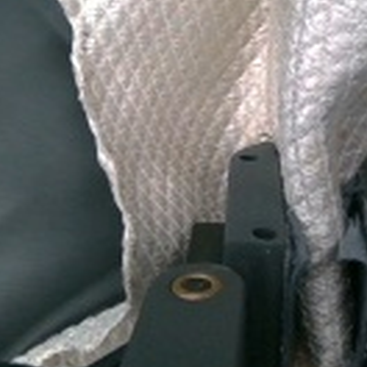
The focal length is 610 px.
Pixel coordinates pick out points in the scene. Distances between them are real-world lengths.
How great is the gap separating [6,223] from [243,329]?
162 mm

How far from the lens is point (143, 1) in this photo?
0.10 meters

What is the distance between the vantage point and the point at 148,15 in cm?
10.6

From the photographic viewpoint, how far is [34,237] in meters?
0.21

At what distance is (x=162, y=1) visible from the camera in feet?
0.35

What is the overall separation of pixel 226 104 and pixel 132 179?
0.081 ft

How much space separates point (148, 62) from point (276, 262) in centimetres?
4.9

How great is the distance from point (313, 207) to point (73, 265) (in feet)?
0.46

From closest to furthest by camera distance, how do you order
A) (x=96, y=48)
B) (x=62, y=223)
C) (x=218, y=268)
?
1. (x=218, y=268)
2. (x=96, y=48)
3. (x=62, y=223)

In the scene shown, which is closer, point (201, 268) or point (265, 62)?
point (201, 268)

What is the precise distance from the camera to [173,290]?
0.07m

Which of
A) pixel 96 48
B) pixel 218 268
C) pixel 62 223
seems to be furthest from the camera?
pixel 62 223

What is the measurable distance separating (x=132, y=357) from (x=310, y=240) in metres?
0.04

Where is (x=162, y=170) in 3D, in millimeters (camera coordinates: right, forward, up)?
(-4, 122, 3)

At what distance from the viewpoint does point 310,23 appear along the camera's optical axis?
0.280 feet

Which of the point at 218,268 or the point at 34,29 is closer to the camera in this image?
the point at 218,268

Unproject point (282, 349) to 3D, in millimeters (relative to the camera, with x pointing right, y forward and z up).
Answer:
(14, 82, -23)

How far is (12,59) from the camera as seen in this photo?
0.727 feet

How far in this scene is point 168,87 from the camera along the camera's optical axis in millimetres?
115

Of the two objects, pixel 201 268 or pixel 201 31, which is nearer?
pixel 201 268

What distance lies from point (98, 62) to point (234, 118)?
0.03m

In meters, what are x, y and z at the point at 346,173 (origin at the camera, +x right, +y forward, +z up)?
(0.027, 0.096, 0.002)

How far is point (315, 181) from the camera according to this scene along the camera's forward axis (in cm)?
9.0
